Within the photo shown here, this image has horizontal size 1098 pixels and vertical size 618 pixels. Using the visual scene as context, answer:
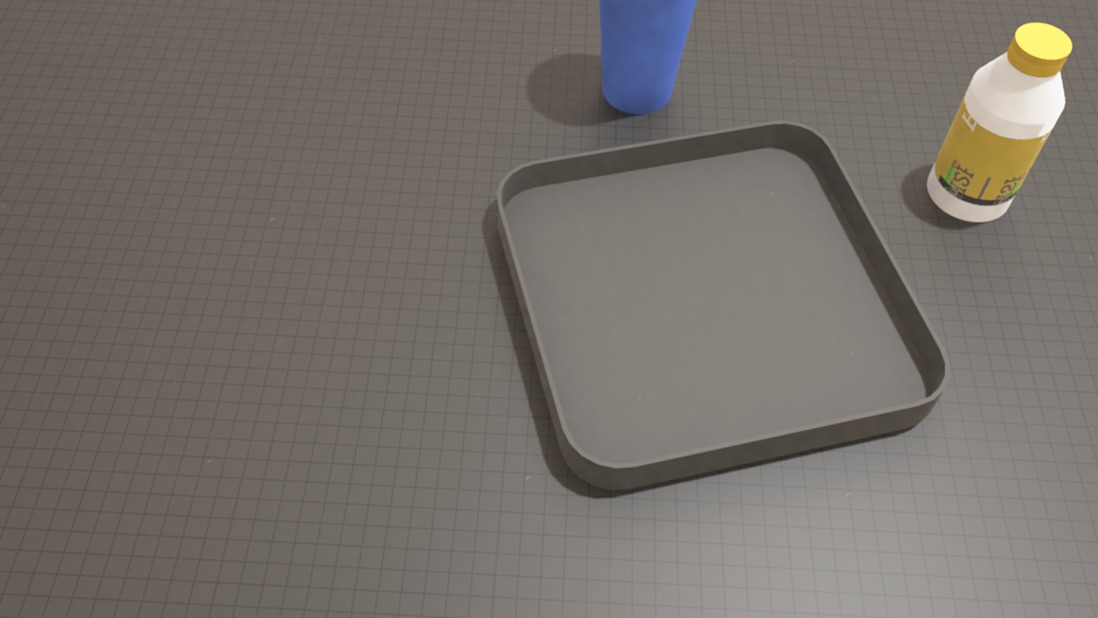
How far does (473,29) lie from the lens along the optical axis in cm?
76.4

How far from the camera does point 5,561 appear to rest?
1.721ft

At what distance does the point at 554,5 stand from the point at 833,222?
10.62 inches

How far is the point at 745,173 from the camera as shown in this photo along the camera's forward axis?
2.238ft

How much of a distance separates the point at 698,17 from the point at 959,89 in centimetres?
18.9

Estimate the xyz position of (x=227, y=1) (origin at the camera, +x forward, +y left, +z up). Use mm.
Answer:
(777, 235, 224)

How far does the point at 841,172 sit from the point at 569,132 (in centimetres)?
17.7

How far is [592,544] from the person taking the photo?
53.5 centimetres

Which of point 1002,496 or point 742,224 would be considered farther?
point 742,224

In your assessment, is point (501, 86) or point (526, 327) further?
point (501, 86)

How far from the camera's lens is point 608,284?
0.628 meters

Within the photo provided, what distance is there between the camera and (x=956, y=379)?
59.7 cm

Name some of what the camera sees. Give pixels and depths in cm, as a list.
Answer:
- bottle (1001, 126): 60.4 cm

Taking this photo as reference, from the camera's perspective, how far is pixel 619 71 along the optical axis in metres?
0.688

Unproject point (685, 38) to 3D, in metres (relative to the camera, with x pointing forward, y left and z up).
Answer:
(0.676, -0.086, 0.172)

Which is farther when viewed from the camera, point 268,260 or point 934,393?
point 268,260

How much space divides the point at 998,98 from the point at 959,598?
0.906 ft

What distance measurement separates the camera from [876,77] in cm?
74.2
